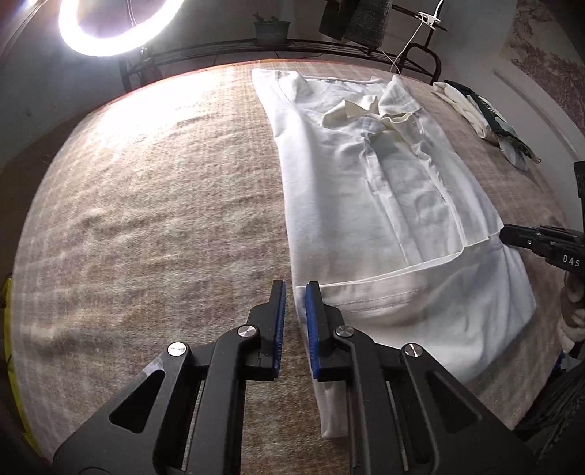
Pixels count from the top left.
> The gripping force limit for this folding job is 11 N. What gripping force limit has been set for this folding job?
The gripping force limit is 11 N.
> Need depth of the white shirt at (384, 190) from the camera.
167 millimetres
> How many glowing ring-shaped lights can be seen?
There is one glowing ring-shaped light.
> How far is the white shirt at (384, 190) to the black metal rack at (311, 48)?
981 millimetres
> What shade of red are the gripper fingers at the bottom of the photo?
They're black, not red.
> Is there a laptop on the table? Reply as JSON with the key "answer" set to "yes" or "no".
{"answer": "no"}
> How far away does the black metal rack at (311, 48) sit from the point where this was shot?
759 millimetres
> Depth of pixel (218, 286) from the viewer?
131 millimetres
